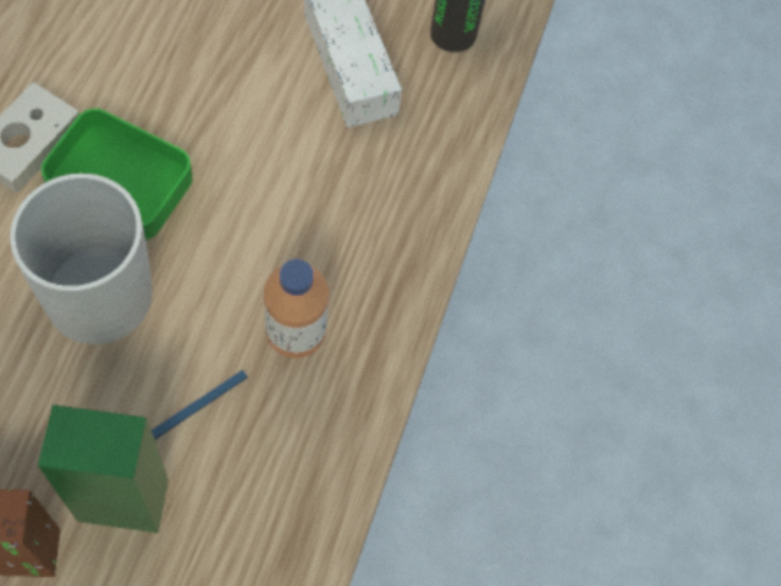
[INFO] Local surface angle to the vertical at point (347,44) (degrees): 90
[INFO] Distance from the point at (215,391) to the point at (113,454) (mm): 224
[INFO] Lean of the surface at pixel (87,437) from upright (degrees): 90
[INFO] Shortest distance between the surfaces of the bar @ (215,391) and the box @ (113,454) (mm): 21
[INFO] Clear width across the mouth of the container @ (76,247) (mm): 108
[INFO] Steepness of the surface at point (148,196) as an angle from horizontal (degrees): 0
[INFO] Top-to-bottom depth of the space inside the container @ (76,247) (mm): 138
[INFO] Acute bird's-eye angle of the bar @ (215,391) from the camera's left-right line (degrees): 38
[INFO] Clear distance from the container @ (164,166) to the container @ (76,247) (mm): 13
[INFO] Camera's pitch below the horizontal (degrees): 66
